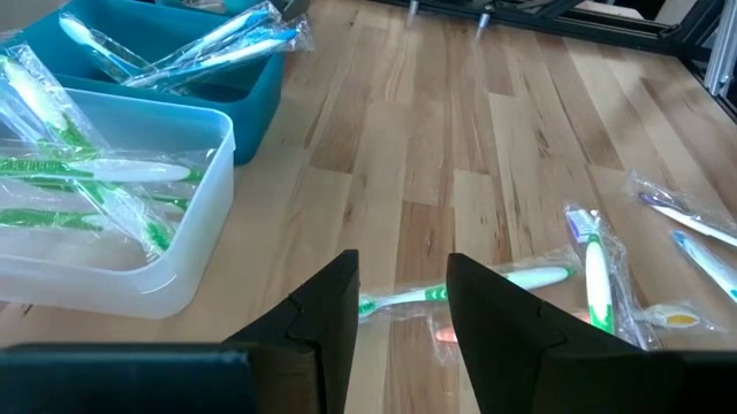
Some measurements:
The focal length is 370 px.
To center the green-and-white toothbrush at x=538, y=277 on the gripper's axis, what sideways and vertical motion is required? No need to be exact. right by 11 cm and down by 8 cm
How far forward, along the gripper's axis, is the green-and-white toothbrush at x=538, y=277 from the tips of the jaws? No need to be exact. approximately 14 cm
